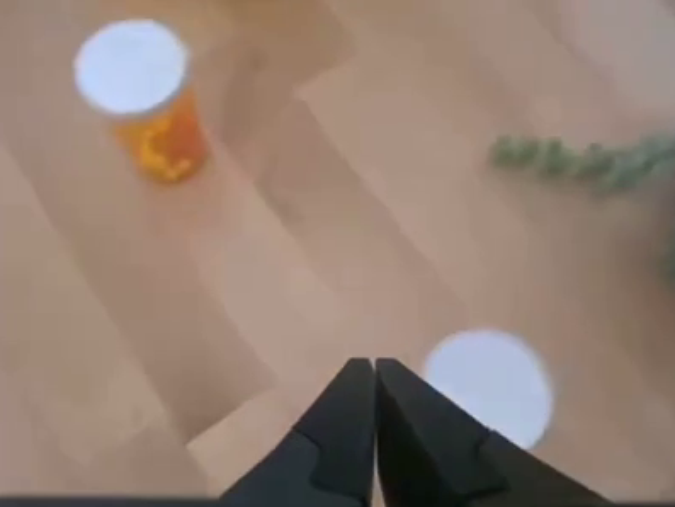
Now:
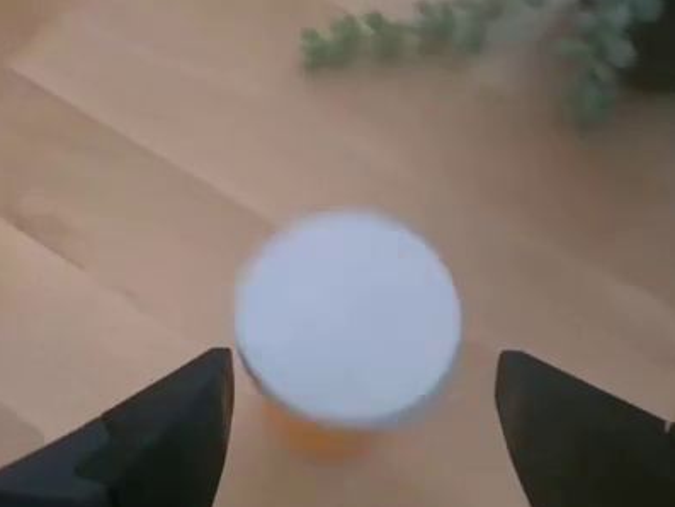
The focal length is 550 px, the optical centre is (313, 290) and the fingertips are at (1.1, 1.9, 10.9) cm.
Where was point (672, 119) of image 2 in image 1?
out of view
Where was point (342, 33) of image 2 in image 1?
[527, 146]
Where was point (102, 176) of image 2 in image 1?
[331, 190]
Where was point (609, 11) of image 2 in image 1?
out of view
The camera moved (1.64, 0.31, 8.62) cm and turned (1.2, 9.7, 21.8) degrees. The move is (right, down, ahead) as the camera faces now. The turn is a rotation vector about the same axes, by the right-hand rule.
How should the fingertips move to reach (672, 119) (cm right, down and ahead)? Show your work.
Match in image 1: out of view, so can't triangulate
Estimated depth ≈ 20.4 cm
Right of the camera ≈ 13.5 cm
Down from the camera ≈ -6.4 cm
From the fingertips = (right, down, depth) − fingertips = (13.5, -6.4, 20.4) − (1.1, 1.9, 10.9) = (12.4, -8.3, 9.5) cm
Is that point where the fingertips would close? no
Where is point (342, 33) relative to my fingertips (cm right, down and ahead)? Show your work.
Match in image 1: (527, 146)
Lens distortion: small
Corrected for the turn = (527, 146) rotated by (-1.2, -9.7, -21.8) degrees = (364, 115)
Disparity in y = 115 − 33 = 82 px
Pixels from centre = 115 − 290 = -175 px
Depth = (focal length × move down − pixels from centre × move ahead) ÷ disparity = (550 × 0.31 − (-175) × 8.62) ÷ 82 = (170.5 − (-1508.5)) ÷ 82 = 1679 ÷ 82 = 20.5 cm
Right of the camera = (x − centre x) × depth ÷ focal length = (342 − 313) × 20.5 ÷ 550 = 1.1 cm
Down from the camera = (y − centre y) × depth ÷ focal length = (33 − 290) × 20.5 ÷ 550 = -9.6 cm
From the fingertips = (right, down, depth) − fingertips = (1.1, -9.6, 20.5) − (1.1, 1.9, 10.9) = (0.0, -11.5, 9.6) cm
Is that point where the fingertips would close? no
